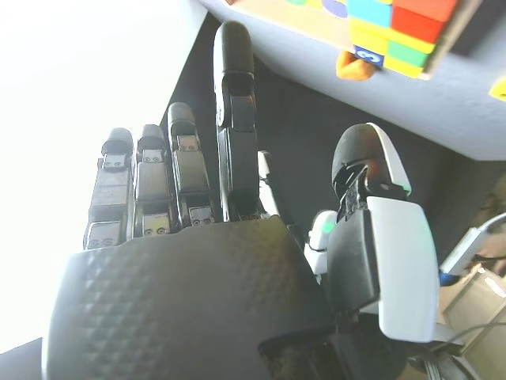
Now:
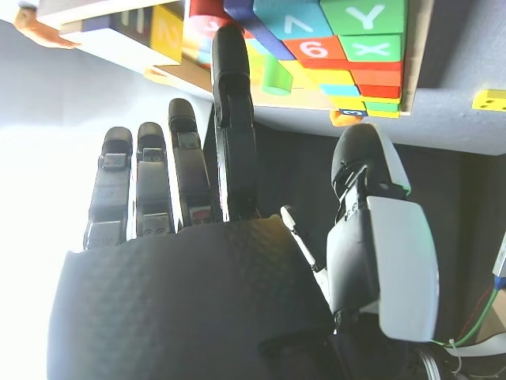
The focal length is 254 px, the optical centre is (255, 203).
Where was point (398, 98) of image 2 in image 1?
[432, 44]
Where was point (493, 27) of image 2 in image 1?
out of view
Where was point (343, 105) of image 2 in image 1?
[361, 40]
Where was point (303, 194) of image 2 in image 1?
[282, 149]
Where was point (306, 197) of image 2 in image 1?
[284, 153]
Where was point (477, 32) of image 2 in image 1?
out of view
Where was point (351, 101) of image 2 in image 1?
[373, 36]
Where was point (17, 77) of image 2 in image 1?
out of view
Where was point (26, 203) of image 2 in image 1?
out of view
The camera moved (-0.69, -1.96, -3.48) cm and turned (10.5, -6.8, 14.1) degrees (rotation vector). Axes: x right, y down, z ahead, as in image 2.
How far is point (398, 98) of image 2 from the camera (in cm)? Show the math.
Match in image 1: (432, 44)
Lens distortion: too large to triangulate
Depth by eye ~ 19.5 cm
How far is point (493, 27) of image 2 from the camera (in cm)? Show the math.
Match in image 1: out of view, so can't triangulate
Depth by eye ~ 14.8 cm
